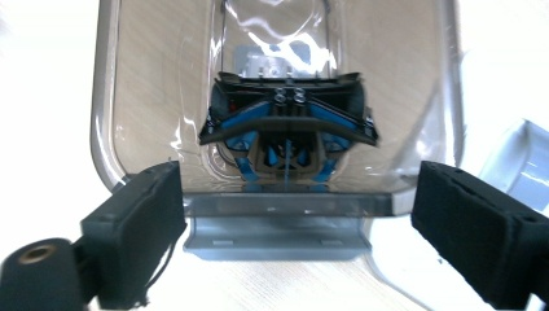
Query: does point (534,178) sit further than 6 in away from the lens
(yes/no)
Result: Yes
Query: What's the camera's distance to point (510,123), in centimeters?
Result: 25.4 cm from the camera.
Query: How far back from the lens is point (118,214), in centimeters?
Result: The camera is 6.2 cm from point (118,214).
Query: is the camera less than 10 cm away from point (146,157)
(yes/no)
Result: No
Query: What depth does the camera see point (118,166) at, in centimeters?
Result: The depth is 11.6 cm.
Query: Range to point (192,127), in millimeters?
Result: The depth is 254 mm.
